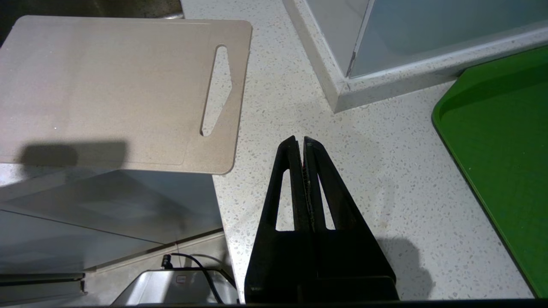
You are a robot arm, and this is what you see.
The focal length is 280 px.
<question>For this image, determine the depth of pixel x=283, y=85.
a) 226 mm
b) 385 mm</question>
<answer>b</answer>
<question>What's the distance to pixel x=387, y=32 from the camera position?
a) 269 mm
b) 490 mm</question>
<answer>a</answer>
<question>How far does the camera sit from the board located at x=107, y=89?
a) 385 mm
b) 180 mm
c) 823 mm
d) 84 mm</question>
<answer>a</answer>
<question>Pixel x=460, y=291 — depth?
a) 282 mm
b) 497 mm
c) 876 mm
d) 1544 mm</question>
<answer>a</answer>
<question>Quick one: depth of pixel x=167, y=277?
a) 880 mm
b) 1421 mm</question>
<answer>a</answer>
